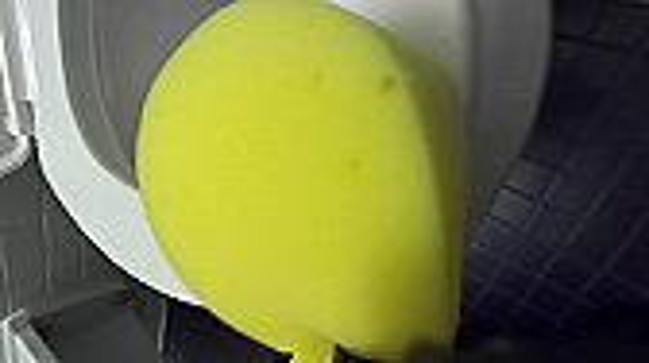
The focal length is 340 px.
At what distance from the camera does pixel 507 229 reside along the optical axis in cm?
50.9

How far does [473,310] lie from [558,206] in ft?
0.723

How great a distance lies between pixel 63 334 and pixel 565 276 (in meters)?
1.150

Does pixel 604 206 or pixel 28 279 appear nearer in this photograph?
pixel 604 206

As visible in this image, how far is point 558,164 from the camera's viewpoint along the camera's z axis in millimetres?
457

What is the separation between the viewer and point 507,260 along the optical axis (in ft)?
1.704

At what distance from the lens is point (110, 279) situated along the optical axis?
3.260ft

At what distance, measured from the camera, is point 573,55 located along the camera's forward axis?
42.4cm

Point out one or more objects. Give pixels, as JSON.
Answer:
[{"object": "sponge", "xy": [299, 183]}]

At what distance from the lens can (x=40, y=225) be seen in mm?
772

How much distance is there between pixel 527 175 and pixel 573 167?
0.054 metres

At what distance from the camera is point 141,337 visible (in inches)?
39.13

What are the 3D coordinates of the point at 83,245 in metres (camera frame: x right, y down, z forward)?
(-0.607, 0.159, 0.876)

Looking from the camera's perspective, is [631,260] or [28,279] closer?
[631,260]

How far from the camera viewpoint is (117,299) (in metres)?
1.004

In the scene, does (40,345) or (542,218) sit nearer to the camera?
(542,218)

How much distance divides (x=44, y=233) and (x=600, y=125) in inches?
42.44

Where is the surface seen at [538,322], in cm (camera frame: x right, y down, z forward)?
(34.4, 21.2, 51.5)
